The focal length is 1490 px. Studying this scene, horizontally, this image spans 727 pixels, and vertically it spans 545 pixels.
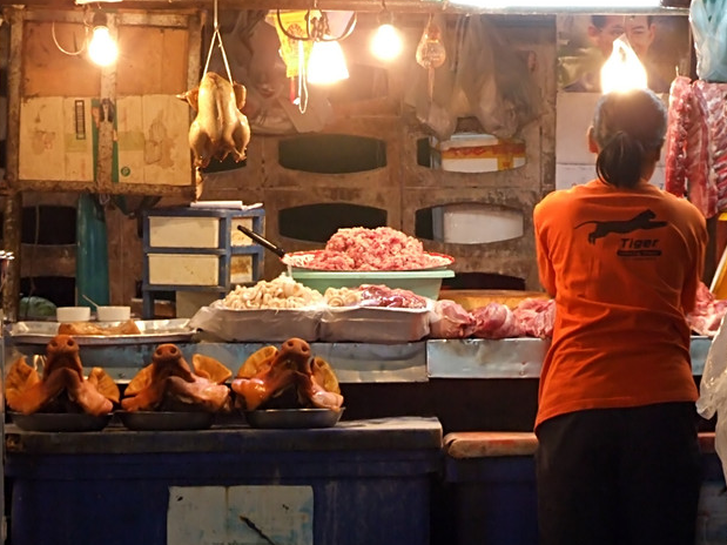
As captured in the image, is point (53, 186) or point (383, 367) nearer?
point (383, 367)

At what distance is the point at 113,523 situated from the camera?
230 inches

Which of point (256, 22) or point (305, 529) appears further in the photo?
point (256, 22)

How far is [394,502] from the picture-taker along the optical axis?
5840 millimetres

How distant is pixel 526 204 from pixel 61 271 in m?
3.69

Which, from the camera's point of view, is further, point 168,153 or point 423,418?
point 168,153

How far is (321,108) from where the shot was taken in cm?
1149

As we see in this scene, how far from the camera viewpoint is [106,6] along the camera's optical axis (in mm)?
10028

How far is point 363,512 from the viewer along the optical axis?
5830 mm

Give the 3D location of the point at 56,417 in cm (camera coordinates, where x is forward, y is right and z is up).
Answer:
(584, -118, -56)

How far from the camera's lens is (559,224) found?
17.8 ft

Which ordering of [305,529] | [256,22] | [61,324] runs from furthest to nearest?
[256,22]
[61,324]
[305,529]

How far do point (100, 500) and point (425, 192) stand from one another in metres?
6.37

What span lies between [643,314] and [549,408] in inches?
19.6

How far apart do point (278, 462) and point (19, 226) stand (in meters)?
5.08

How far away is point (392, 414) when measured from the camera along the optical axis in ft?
21.8

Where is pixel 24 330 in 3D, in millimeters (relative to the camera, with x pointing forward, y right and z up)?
(6783, -1525, -261)

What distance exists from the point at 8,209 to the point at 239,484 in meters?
5.03

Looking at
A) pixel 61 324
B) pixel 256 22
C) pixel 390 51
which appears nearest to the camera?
pixel 61 324

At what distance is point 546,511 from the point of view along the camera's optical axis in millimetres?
5447

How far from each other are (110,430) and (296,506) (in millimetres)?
791

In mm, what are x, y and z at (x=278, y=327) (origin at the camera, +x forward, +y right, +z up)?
(6489, -365, -236)

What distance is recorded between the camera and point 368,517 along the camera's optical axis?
5.83 metres
